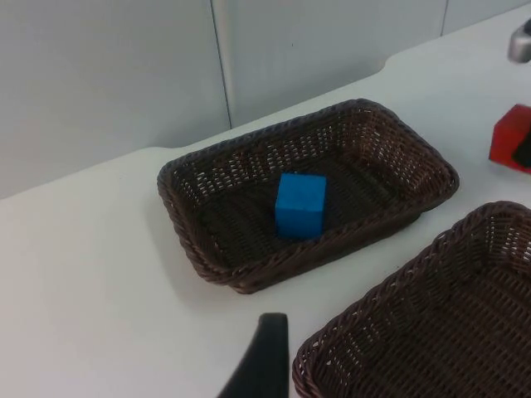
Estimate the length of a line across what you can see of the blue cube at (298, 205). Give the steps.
True size ~ 4.9 cm
Opposite edges: (275, 204), (323, 208)
Size in the image = sqrt((323 - 275)**2 + (208 - 204)**2) = 48 px
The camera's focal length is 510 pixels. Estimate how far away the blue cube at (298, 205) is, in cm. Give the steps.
Distance from the camera = focal length * true size / size in the image = 510 * 4.9 / 48 = 52.1 cm
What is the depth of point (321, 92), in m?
0.811
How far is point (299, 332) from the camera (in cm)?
49.5
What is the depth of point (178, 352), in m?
0.488
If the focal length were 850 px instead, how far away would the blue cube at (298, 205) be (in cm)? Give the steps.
Distance from the camera = focal length * true size / size in the image = 850 * 4.9 / 48 = 86.8 cm
